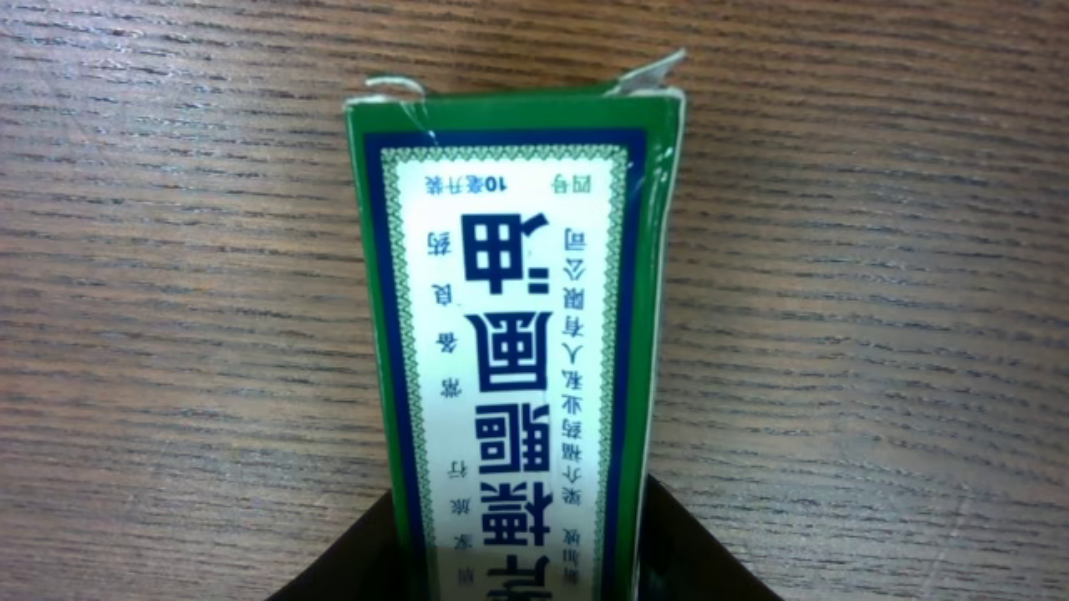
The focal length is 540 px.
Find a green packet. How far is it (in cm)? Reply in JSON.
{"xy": [513, 181], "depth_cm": 5.6}
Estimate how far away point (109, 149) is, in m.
0.08
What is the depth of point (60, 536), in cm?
9.9
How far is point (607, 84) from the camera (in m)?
0.07
